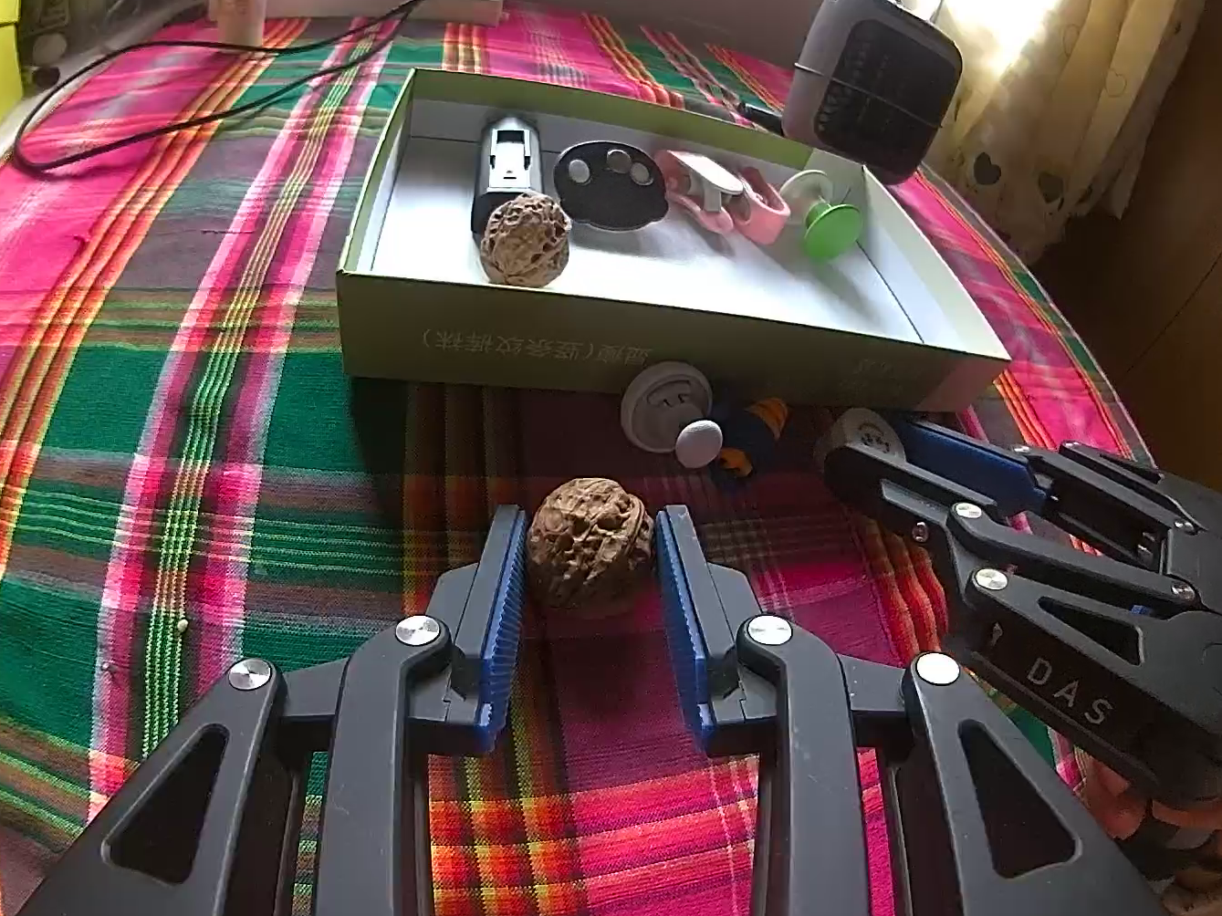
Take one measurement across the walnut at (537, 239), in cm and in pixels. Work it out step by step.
Physical span: about 2.6 cm
Endpoints: (482, 238), (568, 241)
Span in the image = sqrt((568 - 482)^2 + (241 - 238)^2) = 86 px
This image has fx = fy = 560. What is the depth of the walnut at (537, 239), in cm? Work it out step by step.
Distance from the camera = focal length * physical span / span in the image = 560 * 2.6 / 86 = 16.9 cm
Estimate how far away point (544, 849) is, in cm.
8.2
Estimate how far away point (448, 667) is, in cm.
7.4
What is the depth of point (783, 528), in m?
0.148
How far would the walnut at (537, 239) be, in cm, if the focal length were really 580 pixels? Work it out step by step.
Distance from the camera = focal length * physical span / span in the image = 580 * 2.6 / 86 = 17.5 cm
